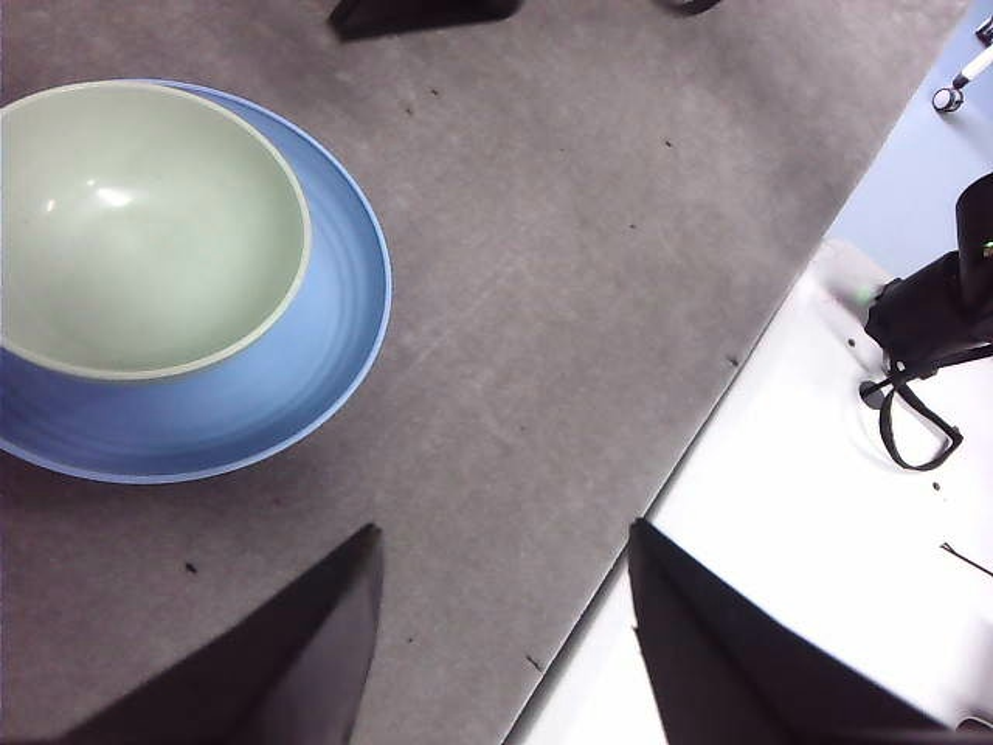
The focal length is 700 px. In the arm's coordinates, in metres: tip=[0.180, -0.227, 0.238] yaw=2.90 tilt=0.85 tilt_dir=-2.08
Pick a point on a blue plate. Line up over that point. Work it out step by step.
Blue plate: pixel (214, 419)
Spot straight below the gripper: (369, 651)
Offset right in the picture ≈ -0.074 m
Offset up in the picture ≈ 0.084 m
Picture right, in the arm's axes = (cos(yaw), sin(yaw)) = (cos(2.90), sin(2.90)) = (-0.971, 0.239)
Picture up, in the arm's axes = (-sin(yaw), cos(yaw)) = (-0.239, -0.971)
Move = offset right * picture right + offset up * picture up = -0.074 * (-0.971, 0.239) + 0.084 * (-0.239, -0.971) = (0.052, -0.099) m
New position = tip + move = (0.180, -0.227) + (0.052, -0.099) = (0.232, -0.326) m
Length of the move = sqrt(0.052^2 + (-0.099)^2) = 0.112 m
Lined up already (within 0.02 m)? 0.112 >= 0.02, so no
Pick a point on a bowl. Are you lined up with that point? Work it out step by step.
Bowl: pixel (157, 236)
Spot straight below the gripper: (369, 651)
Offset right in the picture ≈ -0.108 m
Offset up in the picture ≈ 0.159 m
Picture right, in the arm's axes = (cos(yaw), sin(yaw)) = (cos(2.90), sin(2.90)) = (-0.971, 0.239)
Picture up, in the arm's axes = (-sin(yaw), cos(yaw)) = (-0.239, -0.971)
Move = offset right * picture right + offset up * picture up = -0.108 * (-0.971, 0.239) + 0.159 * (-0.239, -0.971) = (0.067, -0.180) m
New position = tip + move = (0.180, -0.227) + (0.067, -0.180) = (0.247, -0.407) m
Length of the move = sqrt(0.067^2 + (-0.180)^2) = 0.192 m
Lined up (within 0.02 m)? 0.192 >= 0.02, so no
